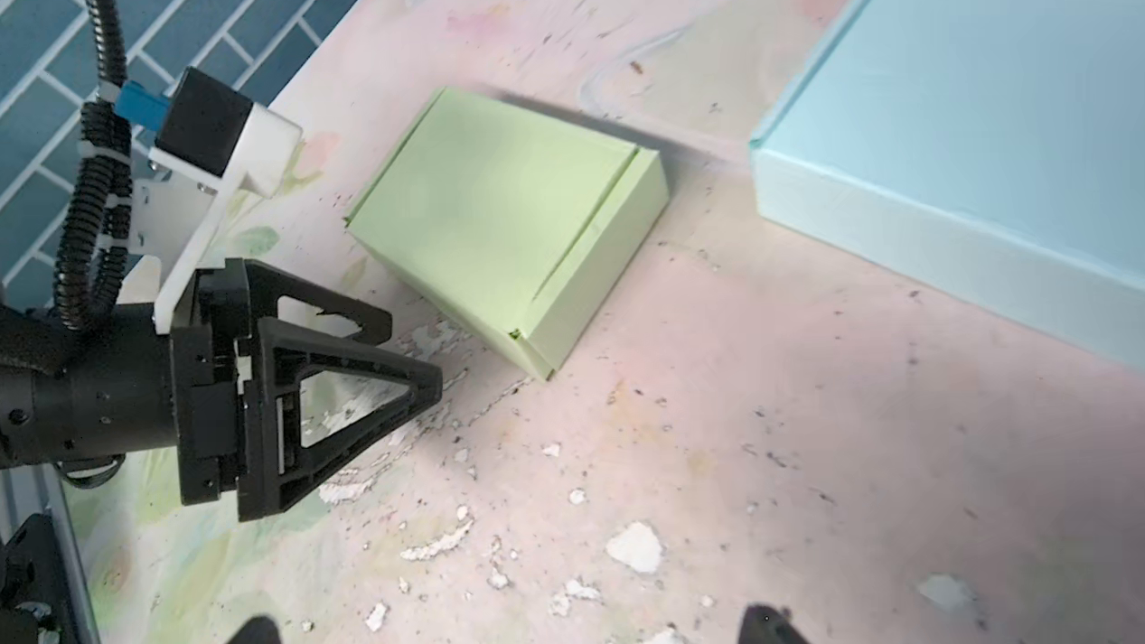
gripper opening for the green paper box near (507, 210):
10.9 cm
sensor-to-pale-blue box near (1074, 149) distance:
19.8 cm
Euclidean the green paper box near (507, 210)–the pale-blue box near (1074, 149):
21.0 cm
